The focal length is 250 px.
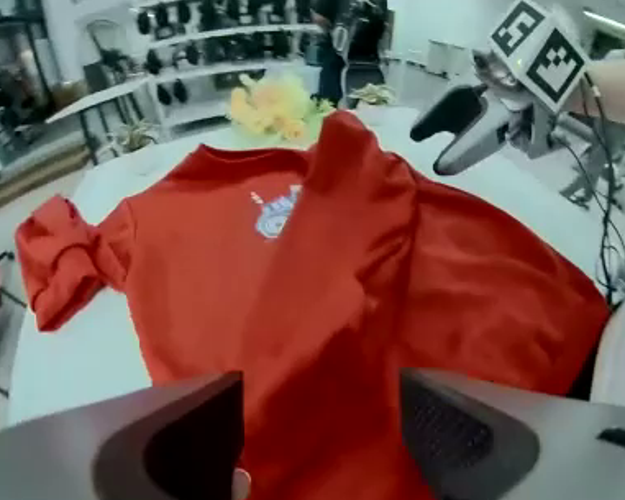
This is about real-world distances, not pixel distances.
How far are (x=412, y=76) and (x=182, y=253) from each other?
236.09 inches

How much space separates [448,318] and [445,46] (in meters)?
6.317

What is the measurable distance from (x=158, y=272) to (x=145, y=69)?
9.465 ft

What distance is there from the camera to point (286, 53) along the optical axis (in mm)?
2438

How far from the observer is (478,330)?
16.2 centimetres

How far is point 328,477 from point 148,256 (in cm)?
23.7

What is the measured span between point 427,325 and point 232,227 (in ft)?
0.687

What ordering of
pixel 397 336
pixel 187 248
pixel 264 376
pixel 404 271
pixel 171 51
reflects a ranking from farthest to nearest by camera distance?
pixel 171 51
pixel 187 248
pixel 404 271
pixel 397 336
pixel 264 376

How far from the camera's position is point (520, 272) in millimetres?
191

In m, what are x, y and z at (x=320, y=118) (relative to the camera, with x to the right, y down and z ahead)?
(0.013, -0.242, 0.425)

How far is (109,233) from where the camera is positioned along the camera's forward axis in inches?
9.51

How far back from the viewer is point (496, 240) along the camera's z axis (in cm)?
22.5

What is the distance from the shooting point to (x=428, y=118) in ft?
0.855

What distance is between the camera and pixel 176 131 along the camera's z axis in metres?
2.574

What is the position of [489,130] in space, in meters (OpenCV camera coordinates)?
(0.168, -0.116, 0.189)

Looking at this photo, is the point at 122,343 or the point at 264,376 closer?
the point at 264,376

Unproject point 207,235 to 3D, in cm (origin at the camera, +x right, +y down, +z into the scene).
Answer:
(-10.9, -1.5, 25.0)

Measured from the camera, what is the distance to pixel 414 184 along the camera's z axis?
279mm

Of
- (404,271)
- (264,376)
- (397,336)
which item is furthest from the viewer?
(404,271)

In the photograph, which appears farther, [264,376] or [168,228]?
[168,228]

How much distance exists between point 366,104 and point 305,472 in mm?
548

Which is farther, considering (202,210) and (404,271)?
(202,210)

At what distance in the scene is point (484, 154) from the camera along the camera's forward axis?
20.7 centimetres
